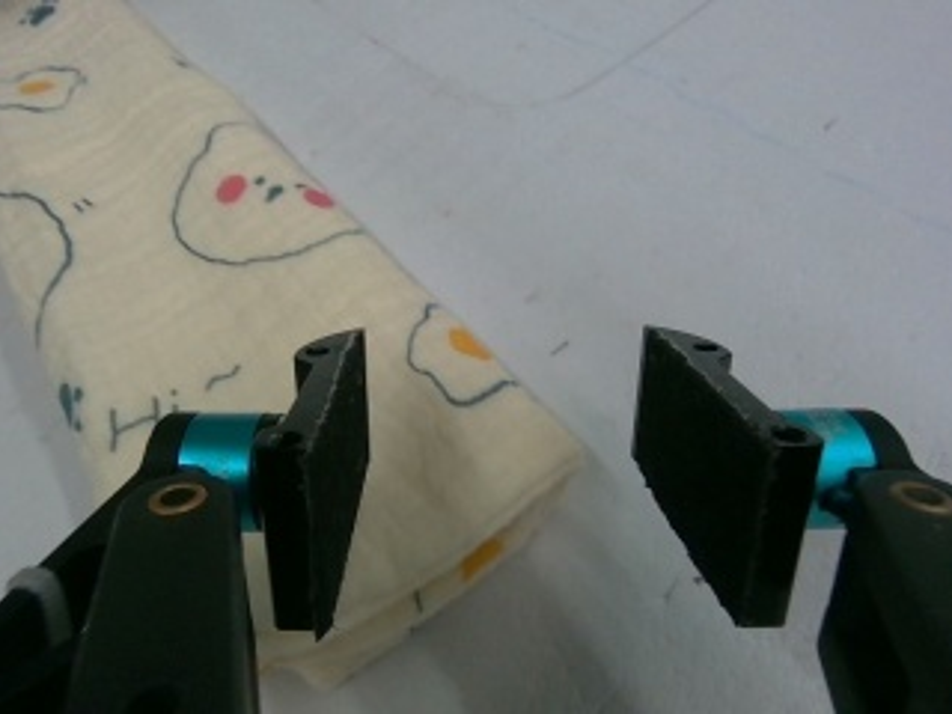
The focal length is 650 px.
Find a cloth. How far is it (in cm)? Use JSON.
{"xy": [188, 260], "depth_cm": 14.5}
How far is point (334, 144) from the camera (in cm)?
18.5
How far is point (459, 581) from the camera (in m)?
0.114
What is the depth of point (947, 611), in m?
0.051
